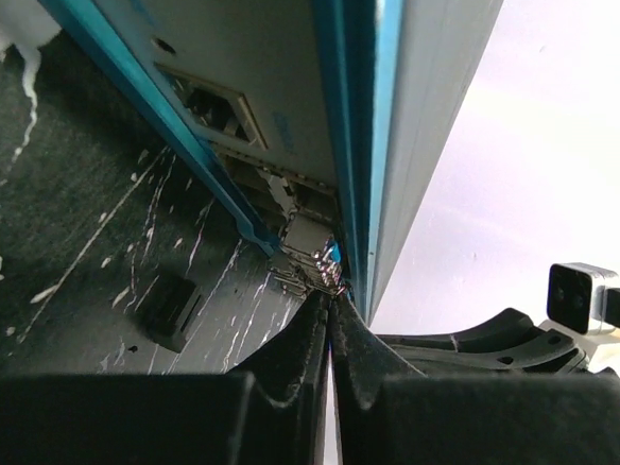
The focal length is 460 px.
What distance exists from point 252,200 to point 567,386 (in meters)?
0.090

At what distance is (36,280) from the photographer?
72mm

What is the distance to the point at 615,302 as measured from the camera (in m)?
0.273

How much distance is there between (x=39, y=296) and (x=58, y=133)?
26 millimetres

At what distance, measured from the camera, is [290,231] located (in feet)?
0.334

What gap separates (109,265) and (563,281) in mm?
302

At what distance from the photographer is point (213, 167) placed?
0.326ft

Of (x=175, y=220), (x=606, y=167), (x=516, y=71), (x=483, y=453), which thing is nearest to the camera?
(x=483, y=453)

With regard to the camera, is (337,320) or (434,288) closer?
(337,320)

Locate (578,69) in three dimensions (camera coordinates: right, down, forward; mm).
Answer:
(381, -232, 630)

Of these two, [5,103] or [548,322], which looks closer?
[5,103]

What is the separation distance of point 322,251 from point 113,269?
0.042m

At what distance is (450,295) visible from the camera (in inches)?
29.01

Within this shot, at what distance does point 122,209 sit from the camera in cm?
8.5

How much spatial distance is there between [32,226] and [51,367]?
0.030m

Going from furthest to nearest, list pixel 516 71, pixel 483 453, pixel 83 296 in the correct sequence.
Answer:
pixel 516 71 > pixel 83 296 > pixel 483 453

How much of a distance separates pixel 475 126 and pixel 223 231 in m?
0.716

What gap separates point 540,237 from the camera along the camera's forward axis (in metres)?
0.717

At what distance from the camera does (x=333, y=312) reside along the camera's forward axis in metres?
0.116

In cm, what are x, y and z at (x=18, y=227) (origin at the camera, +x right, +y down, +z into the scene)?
(-4.0, -0.1, 6.5)

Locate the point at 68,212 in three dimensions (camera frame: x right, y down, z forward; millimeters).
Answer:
(-37, -3, 72)

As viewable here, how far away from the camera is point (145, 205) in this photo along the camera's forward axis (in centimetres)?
9.1

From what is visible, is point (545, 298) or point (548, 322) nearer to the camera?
point (548, 322)
